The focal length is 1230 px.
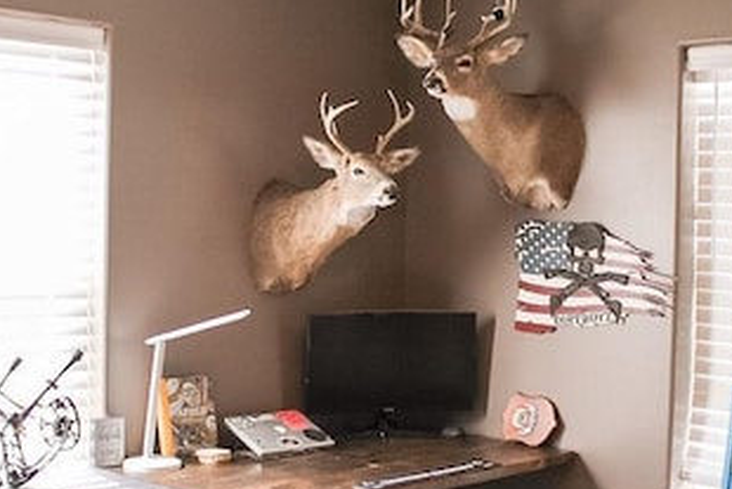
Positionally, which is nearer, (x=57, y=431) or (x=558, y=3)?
(x=57, y=431)

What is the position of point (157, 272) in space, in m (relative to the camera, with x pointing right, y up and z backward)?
(-0.69, -0.09, -4.15)

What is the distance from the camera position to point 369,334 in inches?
181

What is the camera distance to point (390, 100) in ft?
16.3

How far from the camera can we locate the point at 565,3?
14.5ft

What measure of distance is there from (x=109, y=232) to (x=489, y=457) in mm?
1491

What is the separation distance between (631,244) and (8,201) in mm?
2061

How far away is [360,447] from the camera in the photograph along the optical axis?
4362 mm

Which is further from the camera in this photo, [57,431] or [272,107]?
[272,107]

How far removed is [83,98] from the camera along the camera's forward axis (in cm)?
399

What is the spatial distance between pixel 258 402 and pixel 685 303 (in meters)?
1.56

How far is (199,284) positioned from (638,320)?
1.53 meters

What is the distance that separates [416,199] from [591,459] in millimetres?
1275

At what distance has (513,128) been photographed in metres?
4.27

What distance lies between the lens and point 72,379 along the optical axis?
157 inches

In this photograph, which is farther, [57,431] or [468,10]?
[468,10]

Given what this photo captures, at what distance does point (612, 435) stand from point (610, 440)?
2cm

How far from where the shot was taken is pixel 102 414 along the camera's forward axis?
158 inches

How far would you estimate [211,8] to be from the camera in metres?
4.29

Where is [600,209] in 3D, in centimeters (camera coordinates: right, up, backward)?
(83, 13, -435)

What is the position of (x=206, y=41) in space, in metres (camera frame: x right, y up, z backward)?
(-0.55, 0.70, -4.29)
